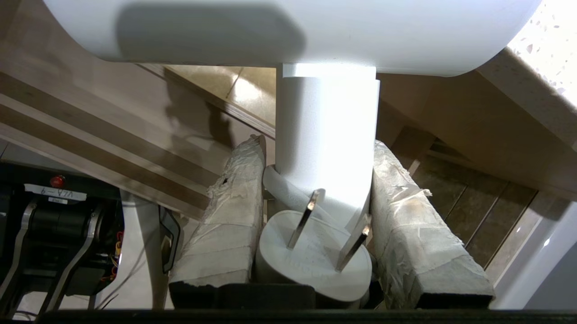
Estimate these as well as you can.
Operator: nearer the camera? the spot at (215, 157) or the spot at (145, 279)
A. the spot at (215, 157)
B. the spot at (145, 279)
Robot: A
Operator: nearer the camera? the spot at (549, 177) or the spot at (38, 289)
A. the spot at (38, 289)
B. the spot at (549, 177)
Robot: B
Operator: What distance is there between the spot at (549, 177) and the spot at (145, 279)?
A. 155.5 in
B. 34.6 in
C. 57.1 in
D. 94.3 in
Robot: B
